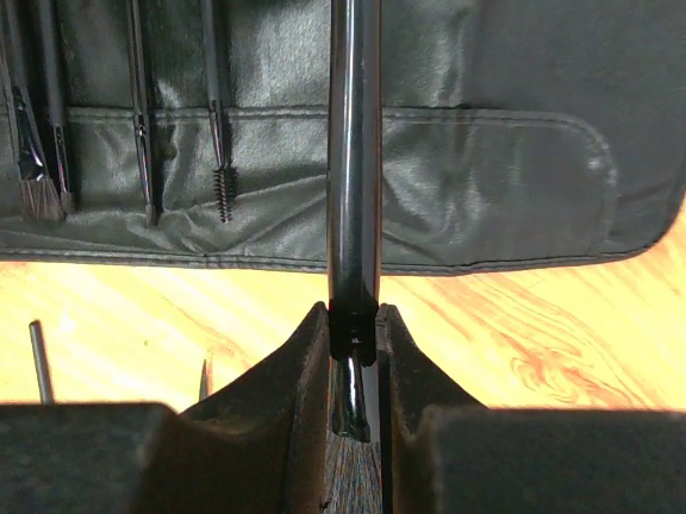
In this image, the depth of pixel x=422, y=274 is roughly 24.8 centimeters.
Pixel x=393, y=8 is at a depth of 21.6 centimeters.
Measured from the camera, pixel x=438, y=201 is 23.7 centimeters away.
In camera coordinates, pixel x=609, y=386 has a depth of 27.6 centimeters.
The 3D distance between pixel x=422, y=408 and pixel x=58, y=86 comes to 23.0 centimeters.
From the camera's viewpoint, the farther of pixel x=58, y=86 and pixel x=422, y=408 is pixel x=58, y=86.
Measured from the camera, pixel x=463, y=162 is 23.2 centimeters away.
